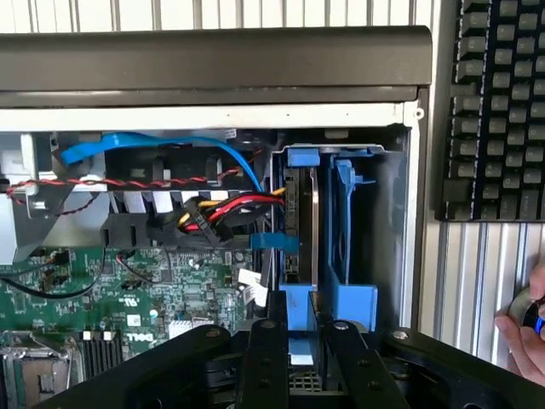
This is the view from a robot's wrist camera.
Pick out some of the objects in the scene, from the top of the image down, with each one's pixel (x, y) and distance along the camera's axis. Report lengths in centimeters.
1. black keyboard: [494, 170]; 29.4 cm
2. green motherboard: [47, 346]; 30.7 cm

